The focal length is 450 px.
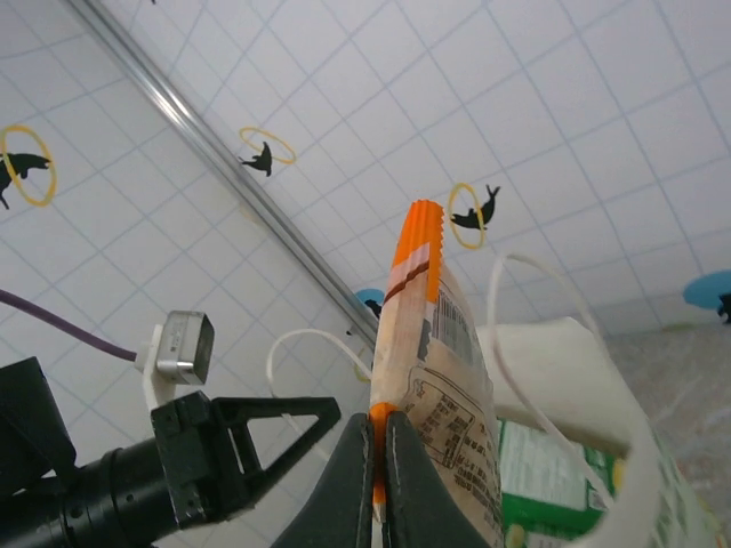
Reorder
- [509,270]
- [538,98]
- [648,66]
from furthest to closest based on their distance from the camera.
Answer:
[509,270] > [538,98] > [648,66]

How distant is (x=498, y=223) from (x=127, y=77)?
62.5 centimetres

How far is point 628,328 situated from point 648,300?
2.31 inches

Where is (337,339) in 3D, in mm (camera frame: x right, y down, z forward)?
(-62, 125, 859)

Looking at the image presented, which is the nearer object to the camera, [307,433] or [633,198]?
[307,433]

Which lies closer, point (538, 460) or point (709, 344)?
point (538, 460)

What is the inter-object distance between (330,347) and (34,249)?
0.485 metres

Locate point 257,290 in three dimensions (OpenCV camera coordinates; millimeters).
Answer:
(-195, 28, 777)

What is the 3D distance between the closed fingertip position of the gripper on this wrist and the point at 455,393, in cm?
2.9

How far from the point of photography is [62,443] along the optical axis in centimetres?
25.1

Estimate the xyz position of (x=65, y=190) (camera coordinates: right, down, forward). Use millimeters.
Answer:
(-428, -119, 622)

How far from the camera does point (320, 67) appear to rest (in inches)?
22.80

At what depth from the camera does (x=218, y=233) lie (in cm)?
75.4

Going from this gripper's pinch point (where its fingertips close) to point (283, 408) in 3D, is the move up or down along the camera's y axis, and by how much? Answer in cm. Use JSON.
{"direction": "down", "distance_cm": 5.2}

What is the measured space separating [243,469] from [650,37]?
481 millimetres

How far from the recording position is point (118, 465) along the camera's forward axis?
0.255 meters

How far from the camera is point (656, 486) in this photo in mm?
210

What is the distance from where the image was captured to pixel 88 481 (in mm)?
249

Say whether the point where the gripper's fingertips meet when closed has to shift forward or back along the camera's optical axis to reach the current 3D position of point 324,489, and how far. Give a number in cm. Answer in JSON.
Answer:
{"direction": "back", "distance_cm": 3.2}

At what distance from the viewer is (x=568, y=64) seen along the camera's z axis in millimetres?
440

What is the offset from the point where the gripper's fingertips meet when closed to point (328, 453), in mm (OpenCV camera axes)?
(-76, 284, 697)

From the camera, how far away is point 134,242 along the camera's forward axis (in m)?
0.666

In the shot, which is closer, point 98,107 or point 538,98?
point 538,98

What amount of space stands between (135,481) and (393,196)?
0.503 meters

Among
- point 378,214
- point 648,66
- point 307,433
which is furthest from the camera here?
point 378,214

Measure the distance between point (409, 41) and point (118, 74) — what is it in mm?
490

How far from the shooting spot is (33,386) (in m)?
0.245
